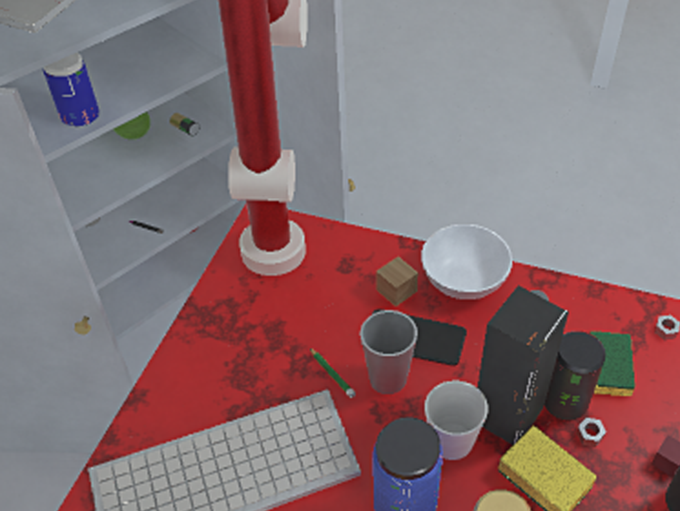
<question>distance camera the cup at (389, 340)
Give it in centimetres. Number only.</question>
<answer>113.8</answer>
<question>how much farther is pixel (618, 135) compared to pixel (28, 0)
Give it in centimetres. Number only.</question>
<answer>92.8</answer>
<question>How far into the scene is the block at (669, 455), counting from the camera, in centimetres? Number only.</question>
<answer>101.8</answer>
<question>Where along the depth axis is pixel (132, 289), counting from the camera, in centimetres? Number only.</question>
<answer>224.0</answer>
